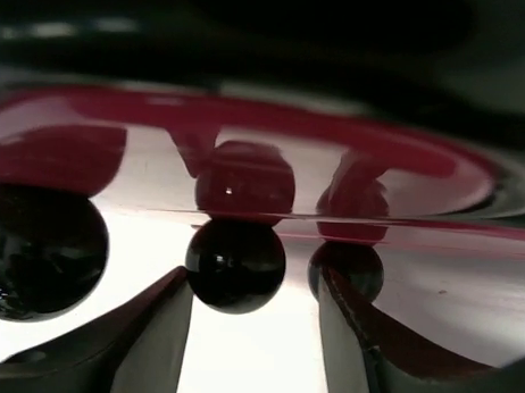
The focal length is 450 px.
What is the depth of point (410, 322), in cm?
19.2
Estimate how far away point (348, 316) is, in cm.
10.1
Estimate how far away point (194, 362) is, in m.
0.288
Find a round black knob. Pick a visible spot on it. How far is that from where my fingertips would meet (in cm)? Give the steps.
Where the fingertips would meet: at (255, 279), depth ≈ 14.9 cm
Round black knob: at (27, 245), depth ≈ 8.3 cm
Forward = object depth − fingertip depth = 8.3 − 14.9 = -6.6 cm
Right of the fingertips ≈ -4.0 cm
Down from the fingertips ≈ -1.3 cm
Straight-line distance = √(forward² + right² + down²) = √((-6.6)² + (-4.0)² + (-1.3)²) = 7.8 cm
